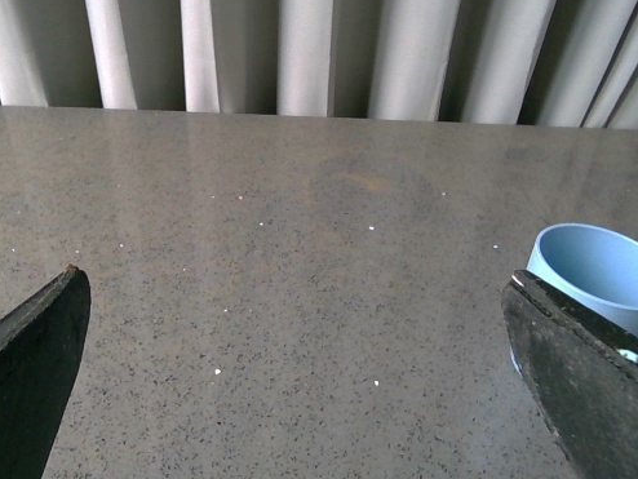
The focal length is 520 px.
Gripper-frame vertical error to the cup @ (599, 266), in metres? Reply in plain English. The gripper's vertical error to the cup @ (599, 266), expressed in its own frame, is 0.154 m down.
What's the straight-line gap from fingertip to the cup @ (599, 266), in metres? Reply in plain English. From the end effector fingertips to the cup @ (599, 266) it is 0.335 m.
